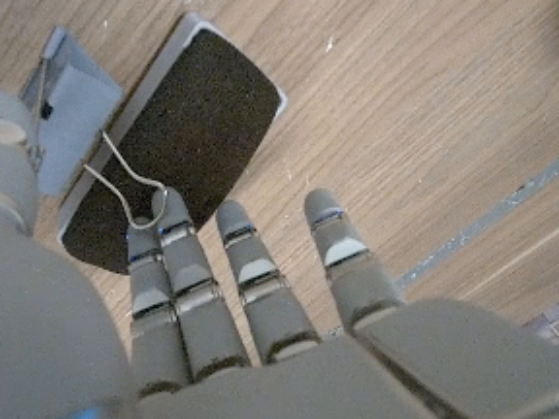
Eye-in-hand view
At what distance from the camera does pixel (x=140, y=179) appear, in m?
Looks like 0.18 m.
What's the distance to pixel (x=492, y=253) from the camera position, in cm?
About 42 cm.
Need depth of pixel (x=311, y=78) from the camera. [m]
Pixel (x=311, y=78) sits about 0.23 m away.
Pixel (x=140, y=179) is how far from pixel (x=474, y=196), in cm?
Looks like 26 cm.
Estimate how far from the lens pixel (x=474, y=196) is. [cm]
Estimated at 35 cm.
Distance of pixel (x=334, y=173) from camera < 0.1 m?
no
